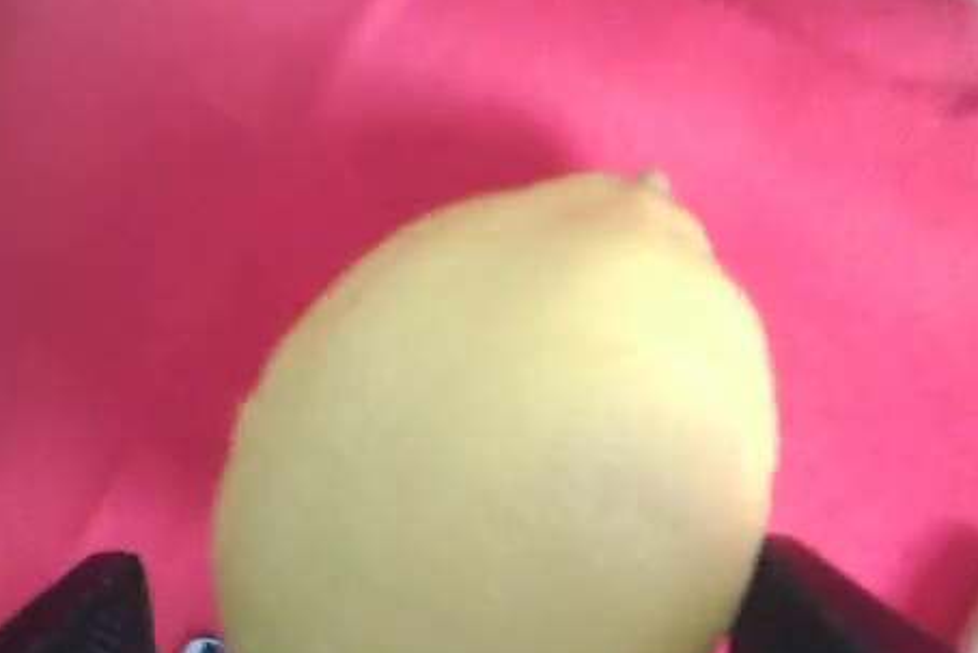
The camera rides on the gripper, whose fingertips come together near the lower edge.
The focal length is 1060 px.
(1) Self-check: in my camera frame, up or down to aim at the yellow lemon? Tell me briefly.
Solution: Up, in the image.
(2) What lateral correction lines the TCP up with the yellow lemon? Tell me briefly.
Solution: Just about 0.005 m right.
